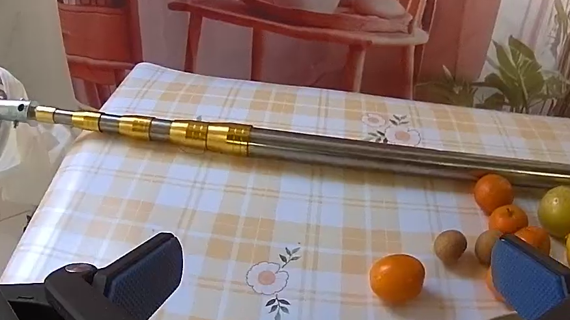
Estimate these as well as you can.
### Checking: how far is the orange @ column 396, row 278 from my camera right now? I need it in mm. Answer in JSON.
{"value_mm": 325}

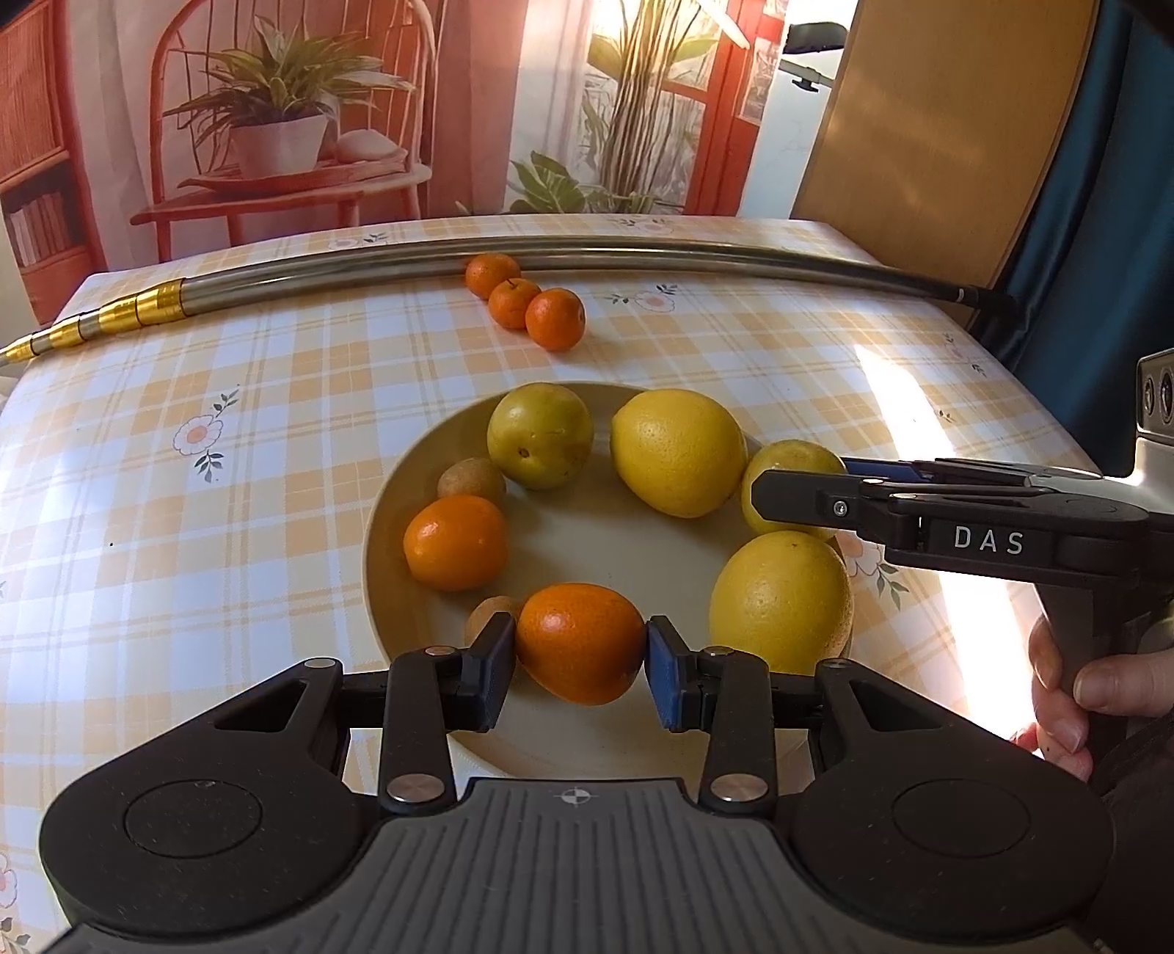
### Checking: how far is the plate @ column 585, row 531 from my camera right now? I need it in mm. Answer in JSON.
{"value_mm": 235}

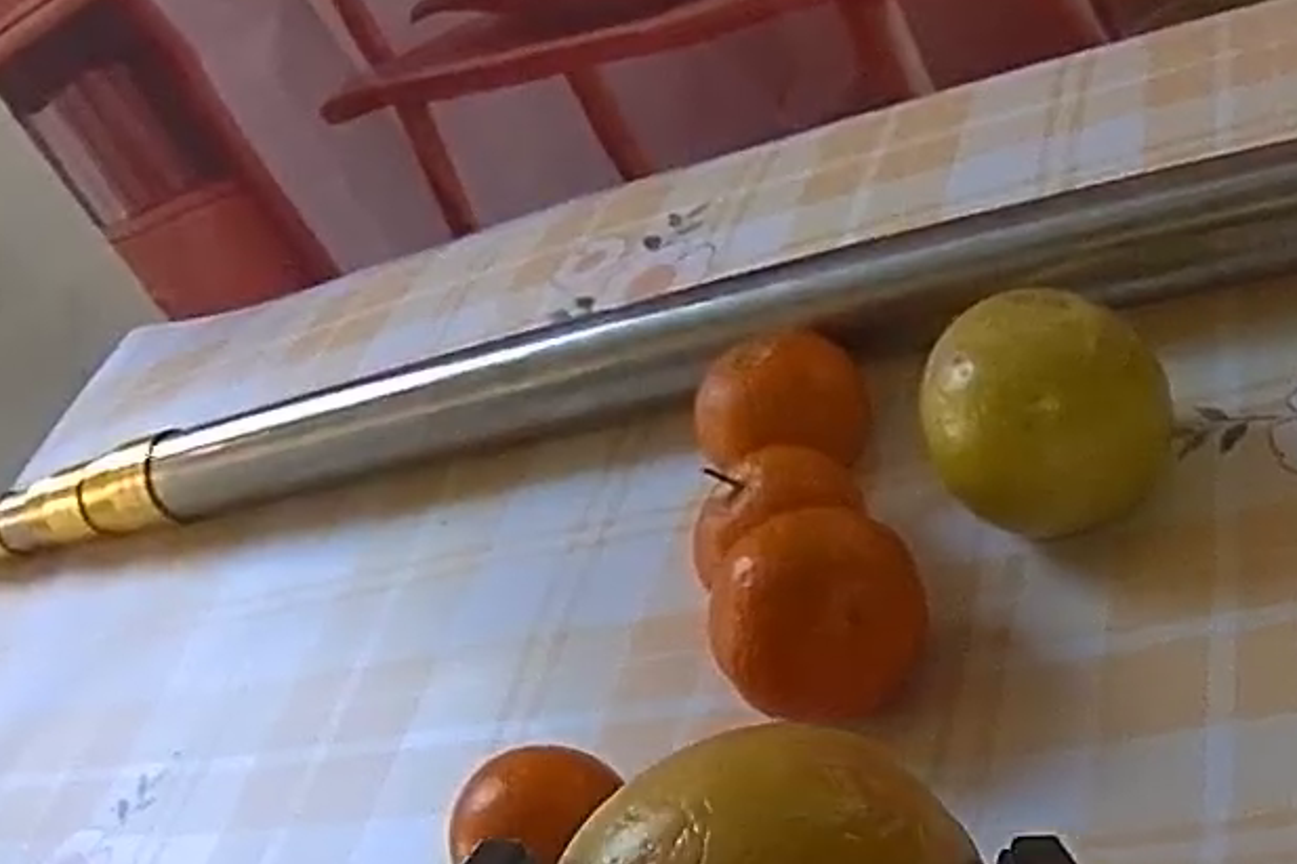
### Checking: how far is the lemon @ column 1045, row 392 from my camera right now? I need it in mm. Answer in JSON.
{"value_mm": 280}

